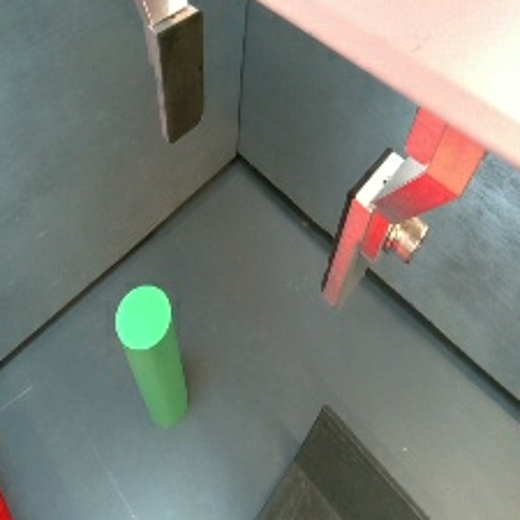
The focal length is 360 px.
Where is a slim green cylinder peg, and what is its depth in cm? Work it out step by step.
Pixel: (144, 324)
Endpoints: (127, 362), (179, 352)
Size in pixels = sqrt((179 - 127)^2 + (362 - 352)^2) = 53 px
True size ≈ 3.2 cm
Depth = focal length * true size / size in pixels = 360 * 3.2 / 53 = 21.7 cm
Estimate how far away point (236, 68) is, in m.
0.403
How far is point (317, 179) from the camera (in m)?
0.362
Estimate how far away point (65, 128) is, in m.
0.316
